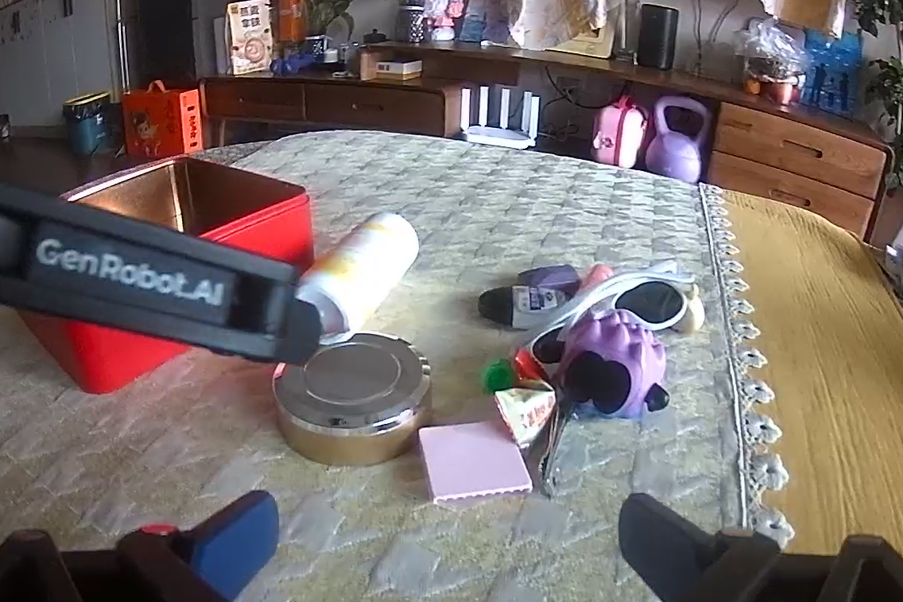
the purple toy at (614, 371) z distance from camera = 26.4cm
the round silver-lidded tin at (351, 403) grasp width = 6.9cm
